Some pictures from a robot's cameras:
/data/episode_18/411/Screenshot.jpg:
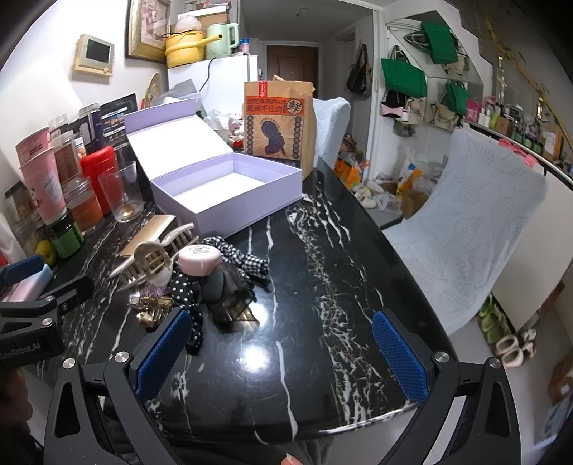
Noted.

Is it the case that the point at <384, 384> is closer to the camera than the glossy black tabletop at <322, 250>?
Yes.

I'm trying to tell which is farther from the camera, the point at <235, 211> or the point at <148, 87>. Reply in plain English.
The point at <148, 87> is farther.

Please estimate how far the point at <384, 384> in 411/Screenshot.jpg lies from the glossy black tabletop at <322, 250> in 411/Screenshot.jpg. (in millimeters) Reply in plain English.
It comes to 189 millimeters.

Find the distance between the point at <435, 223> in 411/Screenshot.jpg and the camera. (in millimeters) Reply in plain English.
Somewhere near 658 millimeters.

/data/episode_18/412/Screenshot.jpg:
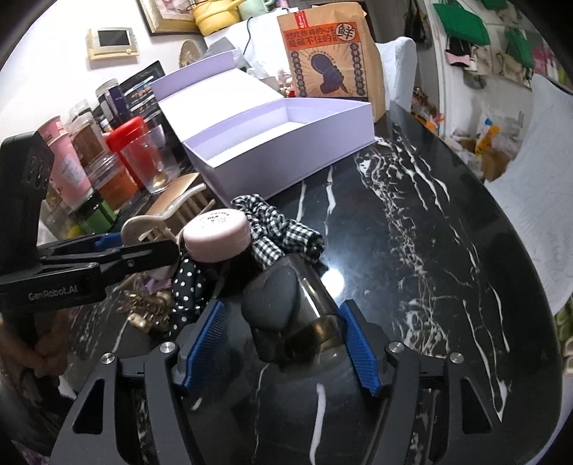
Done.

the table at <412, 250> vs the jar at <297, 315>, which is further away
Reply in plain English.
The table, it's more distant.

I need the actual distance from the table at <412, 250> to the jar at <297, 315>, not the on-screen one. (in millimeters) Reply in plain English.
Best guess: 96 millimeters.

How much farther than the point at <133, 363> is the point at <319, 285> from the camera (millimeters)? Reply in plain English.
About 49 millimeters.

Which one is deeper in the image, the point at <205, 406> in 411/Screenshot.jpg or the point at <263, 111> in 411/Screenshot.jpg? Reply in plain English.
Probably the point at <263, 111> in 411/Screenshot.jpg.

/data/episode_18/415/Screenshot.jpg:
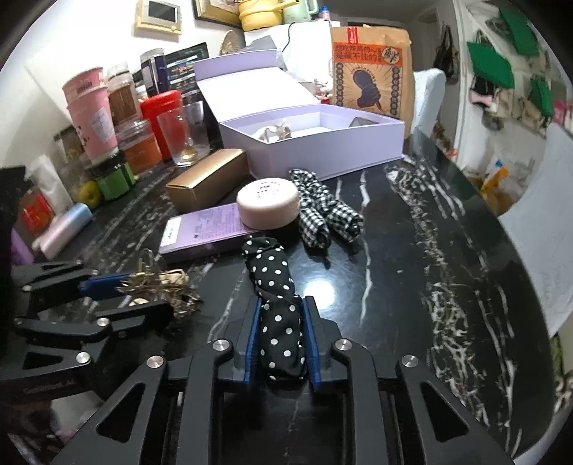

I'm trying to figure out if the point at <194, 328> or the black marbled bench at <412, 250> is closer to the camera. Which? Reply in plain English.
The point at <194, 328> is closer.

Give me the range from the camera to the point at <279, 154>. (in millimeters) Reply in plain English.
Close to 203 millimeters.

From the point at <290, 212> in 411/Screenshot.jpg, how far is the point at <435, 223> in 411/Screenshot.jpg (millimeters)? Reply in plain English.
Close to 608 millimeters.

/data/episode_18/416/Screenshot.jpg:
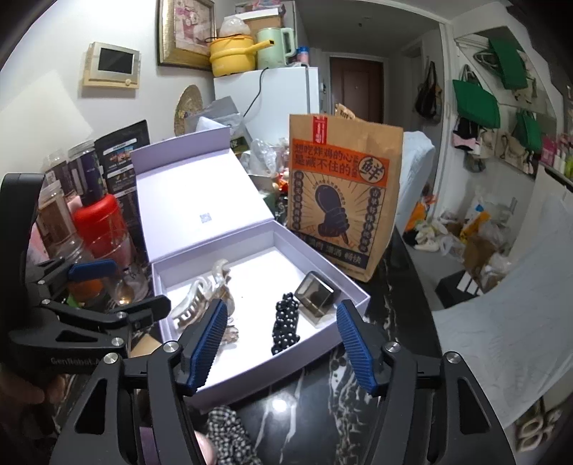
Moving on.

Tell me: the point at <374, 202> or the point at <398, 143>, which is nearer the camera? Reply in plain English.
The closer one is the point at <398, 143>.

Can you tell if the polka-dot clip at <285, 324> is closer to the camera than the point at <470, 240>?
Yes.

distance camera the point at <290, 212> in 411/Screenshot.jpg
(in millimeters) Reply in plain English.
It's about 378 millimeters away.

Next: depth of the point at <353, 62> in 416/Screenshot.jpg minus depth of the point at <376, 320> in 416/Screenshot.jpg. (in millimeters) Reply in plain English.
The point at <353, 62> in 416/Screenshot.jpg is farther by 2279 millimeters.

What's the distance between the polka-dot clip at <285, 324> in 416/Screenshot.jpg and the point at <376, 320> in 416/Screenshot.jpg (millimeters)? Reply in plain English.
I get 125 millimeters.

